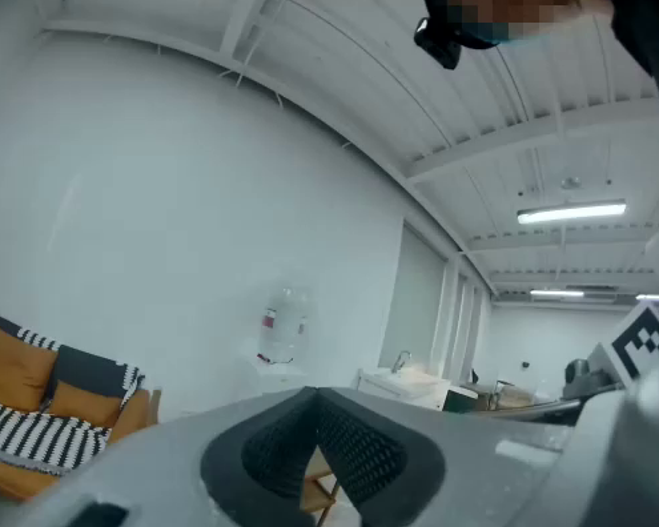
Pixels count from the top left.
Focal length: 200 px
Q: How much extra distance from the camera does point 438,144 have compared with point 266,260, in metres?
A: Around 0.52 metres.
Q: Tell me the distance between the camera and point 374,113. (Unit: metres)
A: Around 1.67 metres.
Q: Quick one: depth of point 382,127, in metres?
A: Around 1.79 metres.
Q: Point 345,310 or point 410,229, farther from camera?
A: Point 410,229.
Q: how far is it point 374,113 to point 410,229
(Unit: metres)
A: Around 1.56 metres.
Q: Range to point 493,337, in metres?
A: Around 4.33 metres.
Q: Can you measure point 493,337 to point 438,144, in metres?
A: Around 5.15 metres.
